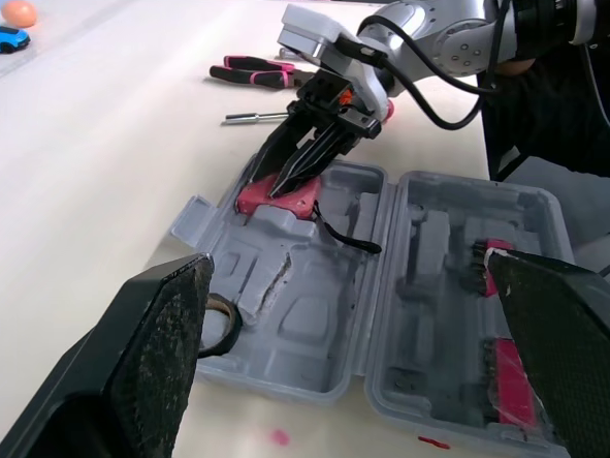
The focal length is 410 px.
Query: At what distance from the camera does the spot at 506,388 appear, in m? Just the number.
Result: 0.205
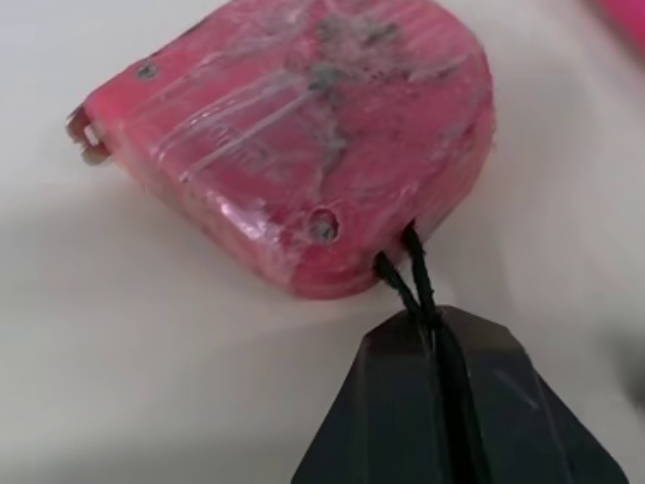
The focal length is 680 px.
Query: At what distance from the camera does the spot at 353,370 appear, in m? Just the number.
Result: 0.077
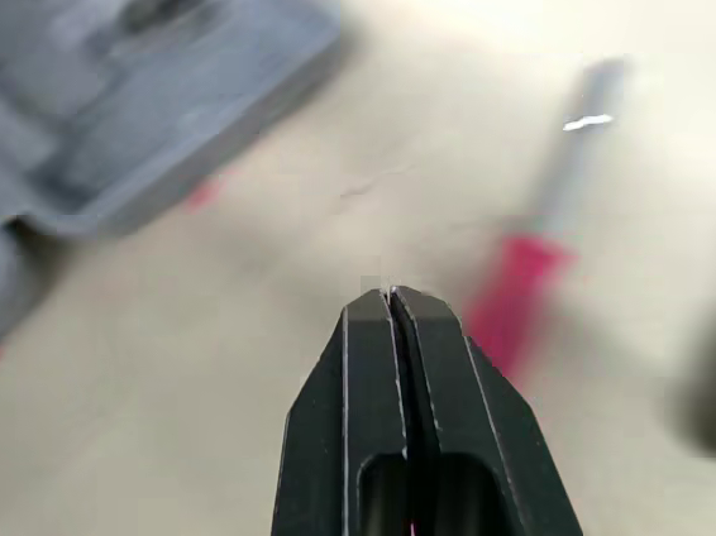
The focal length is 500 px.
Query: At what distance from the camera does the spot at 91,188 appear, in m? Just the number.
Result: 0.147
